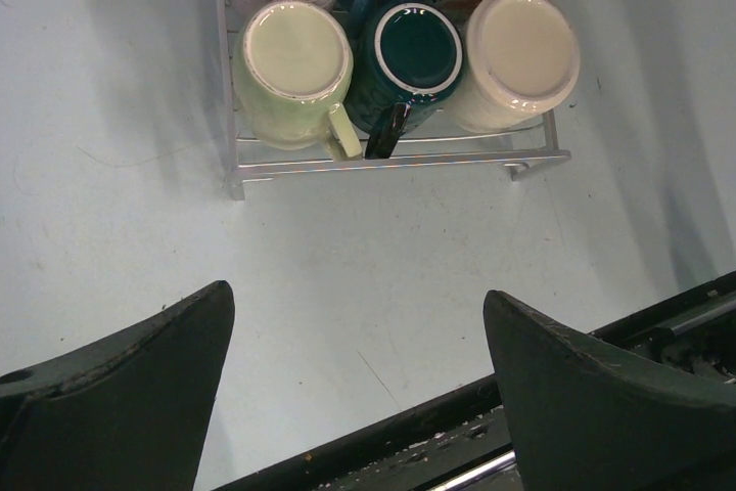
The lateral shift required before the jaws line up with the dark teal mug at column 410, row 50 is 40mm right.
Right now, the cream mug at column 292, row 53 is 217mm from the gripper tips.
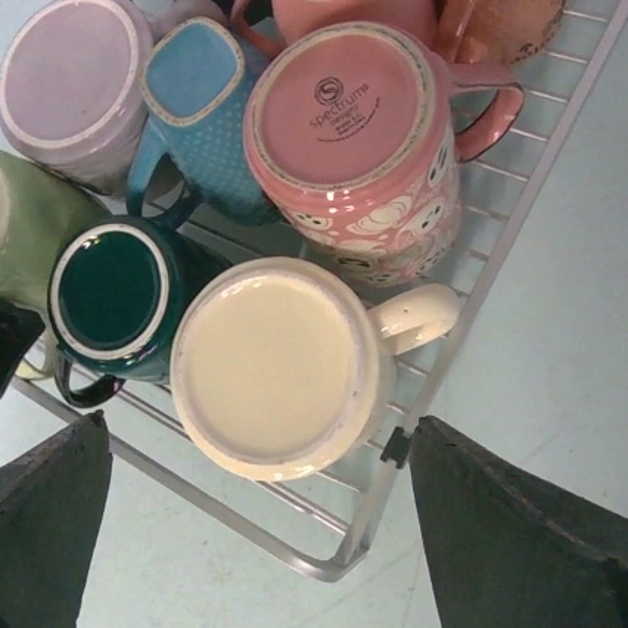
The lateral shift required before the jaws line up with the blue mug at column 201, row 74 is 28mm left.
Right now, the teal mug at column 131, row 276 is 188mm from the gripper tips.
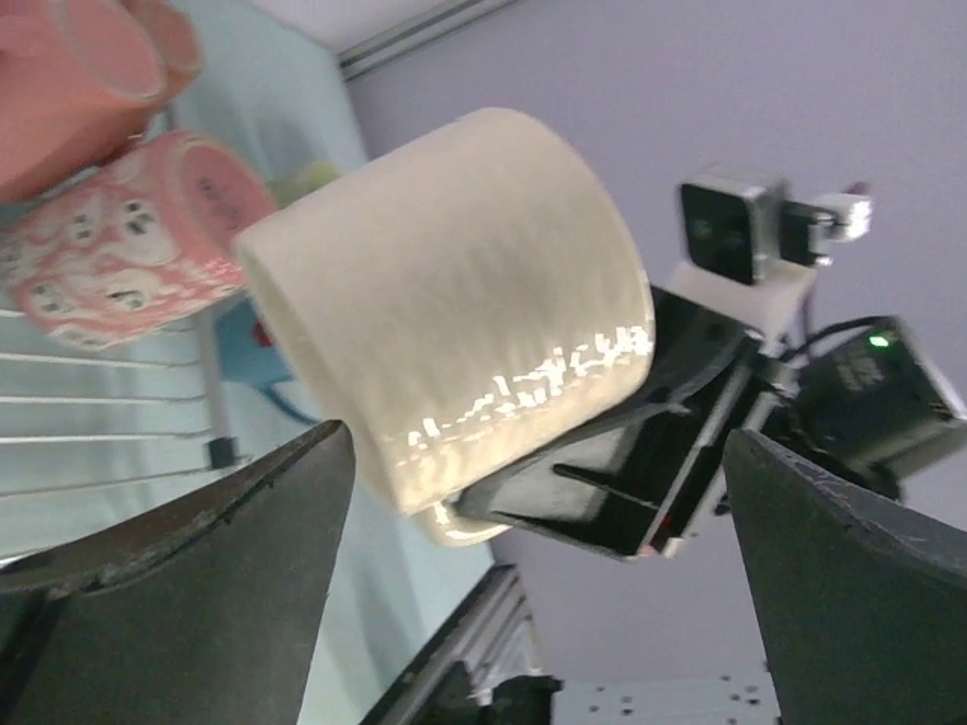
The lateral shift required before the jaws line up with the dish rack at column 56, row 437 is 286mm left.
Right now, the patterned pink cup is 280mm from the gripper tips.
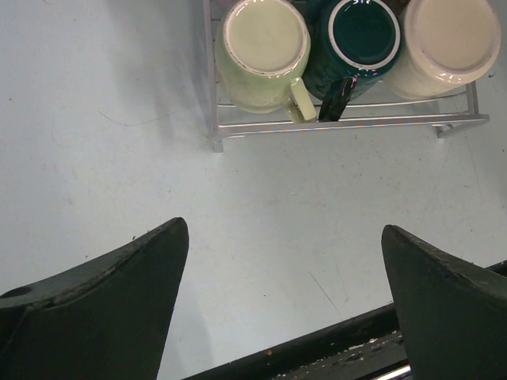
The lateral shift required before the jaws line up with the dark teal mug at column 355, row 31 is 65mm right.
Right now, the glossy pale green mug at column 262, row 45 is 200mm from the gripper tips.
